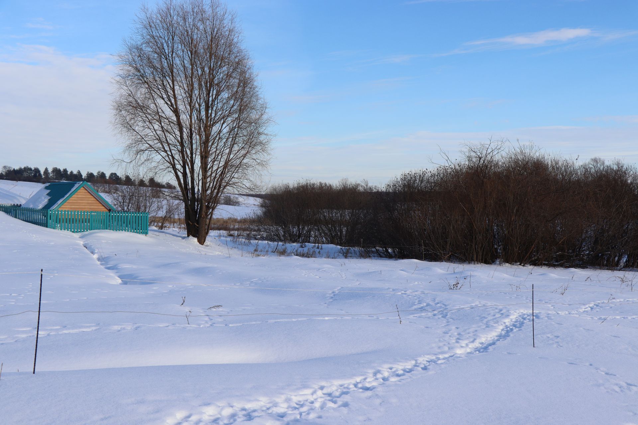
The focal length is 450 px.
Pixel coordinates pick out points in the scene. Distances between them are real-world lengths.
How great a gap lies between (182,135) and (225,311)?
57.6ft

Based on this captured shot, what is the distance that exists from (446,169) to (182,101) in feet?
44.8

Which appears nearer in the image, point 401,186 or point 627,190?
point 627,190

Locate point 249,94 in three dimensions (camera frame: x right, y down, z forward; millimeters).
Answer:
(-3696, -6224, 23688)

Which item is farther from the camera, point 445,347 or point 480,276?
point 480,276

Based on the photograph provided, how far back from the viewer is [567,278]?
44.2 ft

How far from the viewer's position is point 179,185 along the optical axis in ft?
79.0

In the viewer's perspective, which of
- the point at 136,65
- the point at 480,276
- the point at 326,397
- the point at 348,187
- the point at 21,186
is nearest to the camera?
the point at 326,397

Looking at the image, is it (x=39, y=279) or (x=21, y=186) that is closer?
(x=39, y=279)

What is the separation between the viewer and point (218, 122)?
23.5 meters

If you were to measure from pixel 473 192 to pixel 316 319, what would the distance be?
11775 mm

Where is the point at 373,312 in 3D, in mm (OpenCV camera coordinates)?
(977, 1808, 8062)

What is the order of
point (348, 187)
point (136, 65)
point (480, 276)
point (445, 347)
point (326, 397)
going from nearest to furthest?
point (326, 397) → point (445, 347) → point (480, 276) → point (136, 65) → point (348, 187)

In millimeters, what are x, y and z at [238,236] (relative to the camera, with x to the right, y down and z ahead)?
(-5881, 1758, 32719)

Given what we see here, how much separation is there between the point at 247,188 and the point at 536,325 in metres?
18.8

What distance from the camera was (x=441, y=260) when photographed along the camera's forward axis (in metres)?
18.3

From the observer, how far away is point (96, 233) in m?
20.8

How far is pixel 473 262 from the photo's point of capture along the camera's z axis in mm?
16969

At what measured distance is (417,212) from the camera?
749 inches

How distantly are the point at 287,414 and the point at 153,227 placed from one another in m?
30.7

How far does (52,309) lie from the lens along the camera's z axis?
7219 mm

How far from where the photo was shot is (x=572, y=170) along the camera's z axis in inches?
770

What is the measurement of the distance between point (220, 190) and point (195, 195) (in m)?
1.79
